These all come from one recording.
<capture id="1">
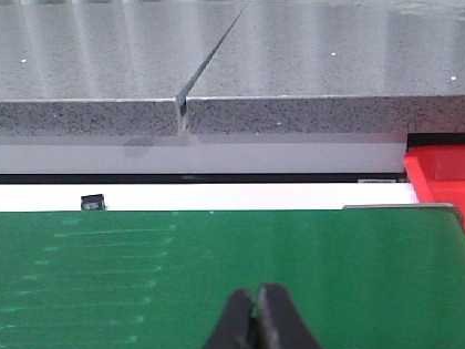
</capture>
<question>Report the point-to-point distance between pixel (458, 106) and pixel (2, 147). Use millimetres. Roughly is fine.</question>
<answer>about 456 mm</answer>
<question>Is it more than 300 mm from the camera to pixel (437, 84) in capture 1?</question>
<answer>yes</answer>
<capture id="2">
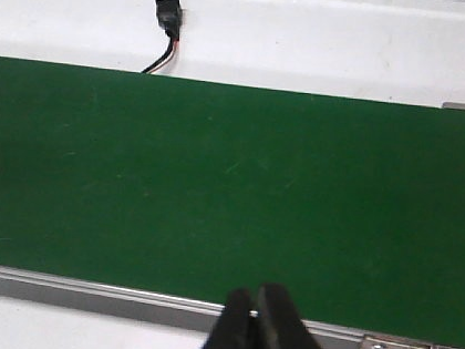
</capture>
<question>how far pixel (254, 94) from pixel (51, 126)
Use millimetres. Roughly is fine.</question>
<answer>about 135 mm</answer>
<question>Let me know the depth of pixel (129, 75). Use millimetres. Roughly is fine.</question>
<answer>about 376 mm</answer>
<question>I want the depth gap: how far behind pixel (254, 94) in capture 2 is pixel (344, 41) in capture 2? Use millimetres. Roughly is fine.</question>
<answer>about 105 mm</answer>
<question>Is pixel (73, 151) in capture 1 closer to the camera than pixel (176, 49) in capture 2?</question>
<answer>no</answer>
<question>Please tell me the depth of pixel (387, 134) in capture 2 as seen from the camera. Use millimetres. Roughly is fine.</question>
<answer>about 334 mm</answer>
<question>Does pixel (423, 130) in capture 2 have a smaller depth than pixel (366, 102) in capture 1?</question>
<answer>yes</answer>
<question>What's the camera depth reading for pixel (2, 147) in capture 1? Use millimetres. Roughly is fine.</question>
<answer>about 583 mm</answer>
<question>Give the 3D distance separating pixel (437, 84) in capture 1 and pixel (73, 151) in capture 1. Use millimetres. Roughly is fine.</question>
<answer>about 371 mm</answer>
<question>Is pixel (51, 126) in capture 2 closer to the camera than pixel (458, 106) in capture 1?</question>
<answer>yes</answer>
